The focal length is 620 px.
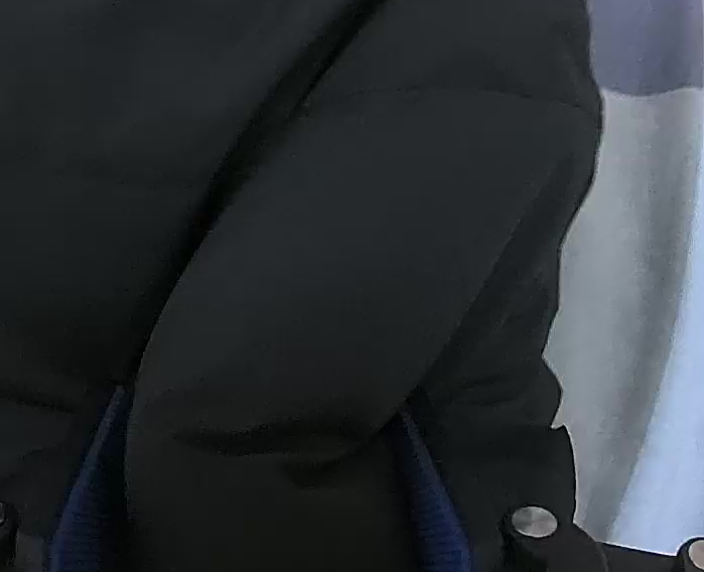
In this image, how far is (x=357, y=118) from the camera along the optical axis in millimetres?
101

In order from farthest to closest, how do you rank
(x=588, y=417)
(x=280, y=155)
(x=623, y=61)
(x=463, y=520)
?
(x=623, y=61) > (x=588, y=417) > (x=280, y=155) > (x=463, y=520)

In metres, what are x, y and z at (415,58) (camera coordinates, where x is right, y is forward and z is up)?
(0.012, 0.105, 0.040)

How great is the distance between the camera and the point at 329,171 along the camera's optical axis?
0.099 meters

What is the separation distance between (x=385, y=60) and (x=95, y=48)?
5.0 centimetres

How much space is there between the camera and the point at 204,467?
3.56 inches

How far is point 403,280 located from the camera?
9.8 cm

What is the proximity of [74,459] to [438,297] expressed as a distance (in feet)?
0.209

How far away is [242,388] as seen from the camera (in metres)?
0.093

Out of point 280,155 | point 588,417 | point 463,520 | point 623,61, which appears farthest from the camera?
point 623,61

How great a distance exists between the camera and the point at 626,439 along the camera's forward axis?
158 mm

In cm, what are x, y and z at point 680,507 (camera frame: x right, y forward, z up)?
(9.8, 15.5, -6.5)

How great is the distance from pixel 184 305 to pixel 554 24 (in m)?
0.090

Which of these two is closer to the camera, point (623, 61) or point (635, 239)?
point (635, 239)

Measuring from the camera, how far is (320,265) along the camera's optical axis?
0.095m

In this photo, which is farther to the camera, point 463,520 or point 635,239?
point 635,239

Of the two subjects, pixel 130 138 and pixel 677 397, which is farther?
pixel 677 397

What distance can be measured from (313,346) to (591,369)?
0.339ft

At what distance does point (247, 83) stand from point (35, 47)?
3.6 cm

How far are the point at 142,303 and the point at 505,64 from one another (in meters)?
0.079

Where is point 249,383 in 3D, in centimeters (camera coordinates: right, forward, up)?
(-1.5, 9.3, -1.5)

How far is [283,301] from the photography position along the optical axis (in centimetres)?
9.4

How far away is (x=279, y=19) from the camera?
0.101 meters
